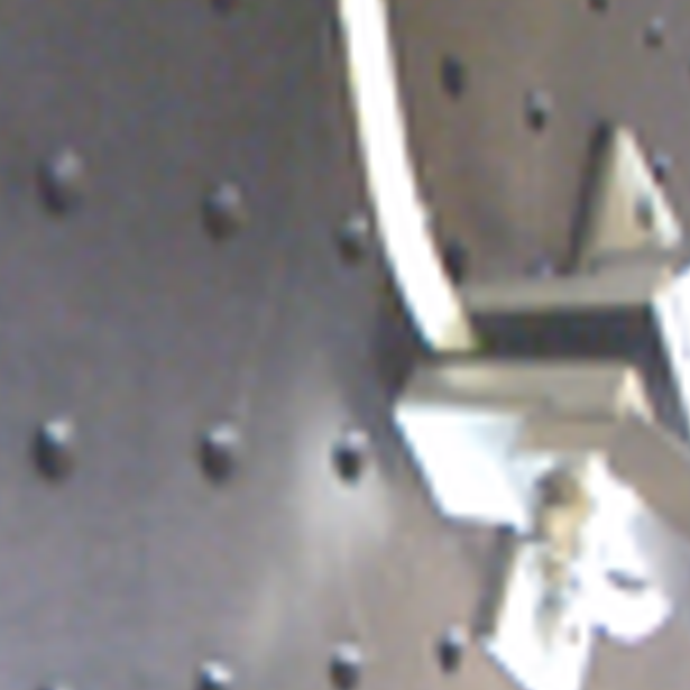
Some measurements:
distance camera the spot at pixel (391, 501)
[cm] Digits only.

15.0

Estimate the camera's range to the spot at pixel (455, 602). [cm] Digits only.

16.0

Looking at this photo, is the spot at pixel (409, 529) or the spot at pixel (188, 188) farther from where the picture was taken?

spot at pixel (409, 529)

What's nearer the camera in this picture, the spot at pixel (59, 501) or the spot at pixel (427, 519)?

spot at pixel (59, 501)

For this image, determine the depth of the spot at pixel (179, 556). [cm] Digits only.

12.3

